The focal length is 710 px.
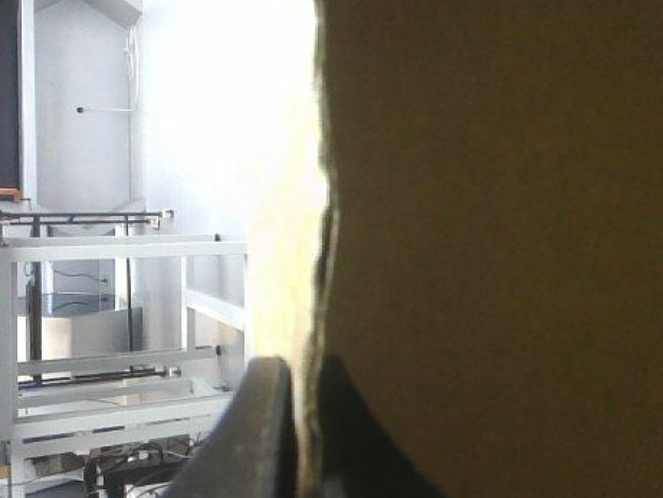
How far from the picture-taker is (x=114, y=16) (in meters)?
3.776

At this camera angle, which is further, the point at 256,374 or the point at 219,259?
the point at 219,259

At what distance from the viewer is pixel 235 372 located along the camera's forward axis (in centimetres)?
270.7

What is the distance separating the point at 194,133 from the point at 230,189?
50.9 cm

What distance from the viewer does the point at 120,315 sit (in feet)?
11.770

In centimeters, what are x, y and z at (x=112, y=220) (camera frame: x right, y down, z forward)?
(-109.1, -14.0, 349.8)

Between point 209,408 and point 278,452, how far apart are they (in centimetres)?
238.6

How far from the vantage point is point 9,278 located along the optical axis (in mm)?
2048

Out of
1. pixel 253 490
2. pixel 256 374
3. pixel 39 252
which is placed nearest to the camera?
pixel 253 490

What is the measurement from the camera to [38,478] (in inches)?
91.87

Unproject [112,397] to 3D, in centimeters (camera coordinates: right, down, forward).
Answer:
(-80.3, 54.7, 261.0)

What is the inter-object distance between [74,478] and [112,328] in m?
1.175

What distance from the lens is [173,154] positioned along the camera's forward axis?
3364 millimetres

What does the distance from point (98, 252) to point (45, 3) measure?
6.814 feet

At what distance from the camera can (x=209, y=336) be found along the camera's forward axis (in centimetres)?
297.4

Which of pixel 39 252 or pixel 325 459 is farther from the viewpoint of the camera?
pixel 39 252

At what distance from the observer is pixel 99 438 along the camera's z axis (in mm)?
2251

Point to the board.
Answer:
(531, 196)
